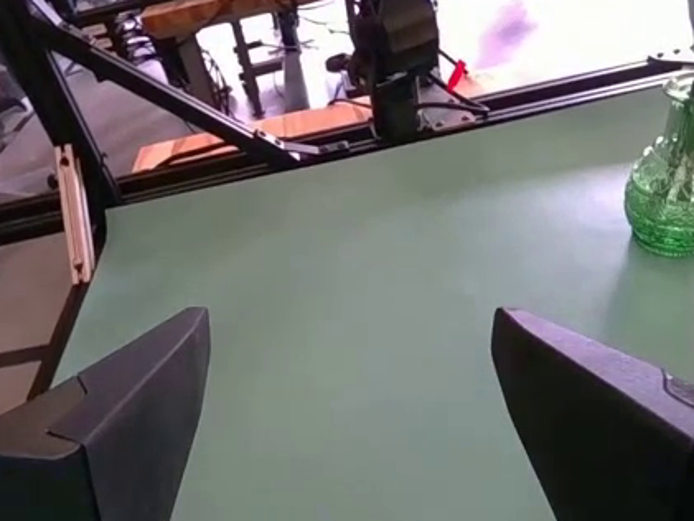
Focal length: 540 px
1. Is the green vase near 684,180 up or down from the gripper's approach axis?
down
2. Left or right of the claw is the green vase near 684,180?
right
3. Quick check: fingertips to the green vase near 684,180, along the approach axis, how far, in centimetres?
27.9cm
